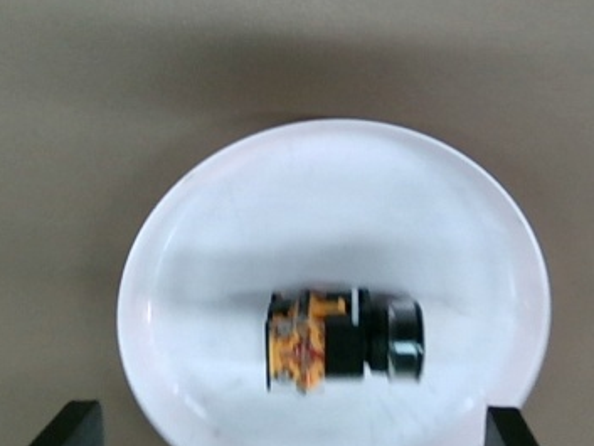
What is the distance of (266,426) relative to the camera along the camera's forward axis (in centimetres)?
32.0

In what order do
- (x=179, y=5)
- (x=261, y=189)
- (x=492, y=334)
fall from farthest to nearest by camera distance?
(x=492, y=334) → (x=261, y=189) → (x=179, y=5)

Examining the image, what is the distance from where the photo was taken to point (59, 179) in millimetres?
280

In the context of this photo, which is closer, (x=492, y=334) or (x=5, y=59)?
(x=5, y=59)

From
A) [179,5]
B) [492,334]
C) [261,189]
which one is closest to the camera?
[179,5]

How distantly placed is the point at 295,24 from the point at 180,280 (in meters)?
0.12

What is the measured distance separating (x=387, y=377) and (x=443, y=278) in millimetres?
50

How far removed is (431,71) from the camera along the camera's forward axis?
0.26 m

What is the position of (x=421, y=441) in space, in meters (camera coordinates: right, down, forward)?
(0.061, 0.106, 0.318)

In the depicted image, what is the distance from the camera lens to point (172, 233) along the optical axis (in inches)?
11.08

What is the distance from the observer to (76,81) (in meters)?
0.27

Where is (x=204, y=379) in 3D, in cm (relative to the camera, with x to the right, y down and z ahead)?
(-4.2, 7.2, 31.0)

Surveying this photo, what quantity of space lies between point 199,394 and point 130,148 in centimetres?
11.9

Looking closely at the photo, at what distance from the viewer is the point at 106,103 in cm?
26.8

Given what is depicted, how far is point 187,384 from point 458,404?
128 mm

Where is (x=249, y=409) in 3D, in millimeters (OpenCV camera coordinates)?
(-22, 88, 317)

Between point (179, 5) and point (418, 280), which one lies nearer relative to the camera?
point (179, 5)

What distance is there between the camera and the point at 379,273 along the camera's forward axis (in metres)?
0.29

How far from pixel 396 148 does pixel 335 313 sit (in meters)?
0.07

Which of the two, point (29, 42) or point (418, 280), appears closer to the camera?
point (29, 42)

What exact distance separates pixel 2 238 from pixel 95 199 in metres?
0.04

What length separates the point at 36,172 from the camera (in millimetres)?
279

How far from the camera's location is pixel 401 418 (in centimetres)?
31.9
